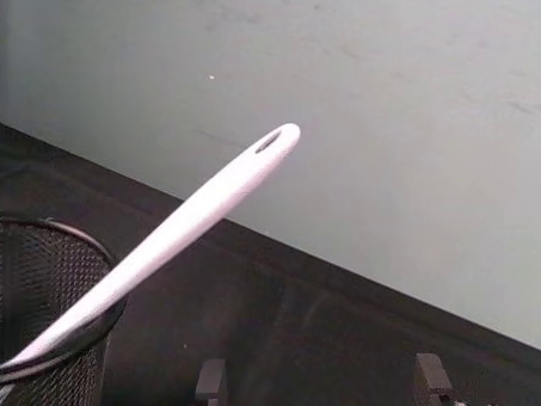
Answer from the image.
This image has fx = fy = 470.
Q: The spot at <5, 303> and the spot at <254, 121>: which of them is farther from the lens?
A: the spot at <254, 121>
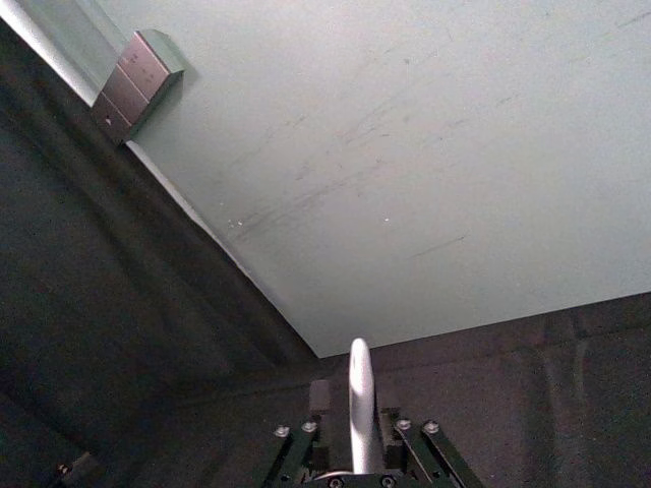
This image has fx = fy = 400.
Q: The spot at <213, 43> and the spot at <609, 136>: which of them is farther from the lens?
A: the spot at <213, 43>
